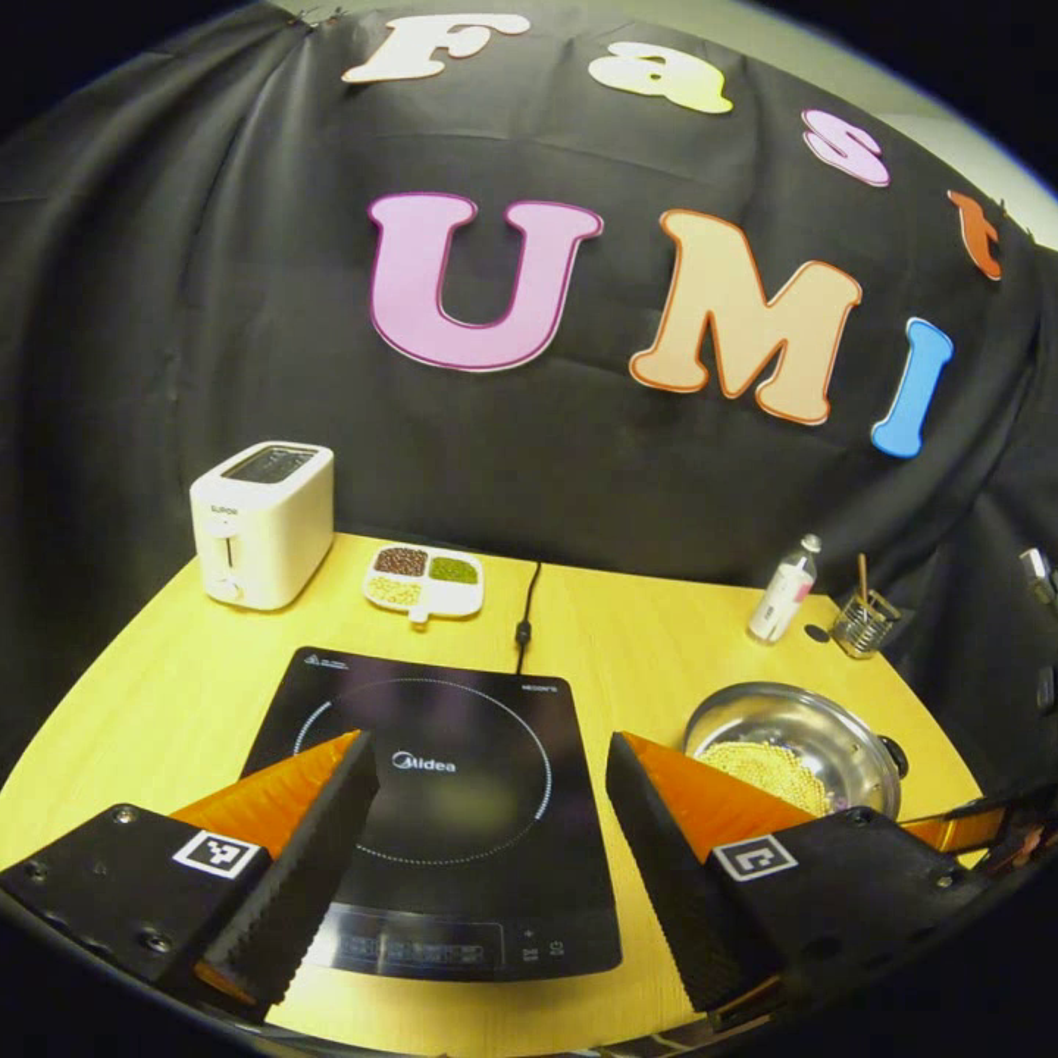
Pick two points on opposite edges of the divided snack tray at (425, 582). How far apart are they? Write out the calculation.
Real span ≈ 15.5 cm
Edge pixels: (363, 580), (482, 590)
Apparent span = √((482 - 363)² + (590 - 580)²) = 119 px
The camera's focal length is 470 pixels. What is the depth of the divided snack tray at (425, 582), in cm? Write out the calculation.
Depth = focal length × real span / apparent span = 470 × 15.5 / 119 = 61.2 cm
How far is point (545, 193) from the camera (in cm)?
46.8
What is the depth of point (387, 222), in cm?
50.2
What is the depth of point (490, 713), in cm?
36.8
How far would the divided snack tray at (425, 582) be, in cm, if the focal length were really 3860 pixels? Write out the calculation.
Depth = focal length × real span / apparent span = 3860 × 15.5 / 119 = 502.8 cm
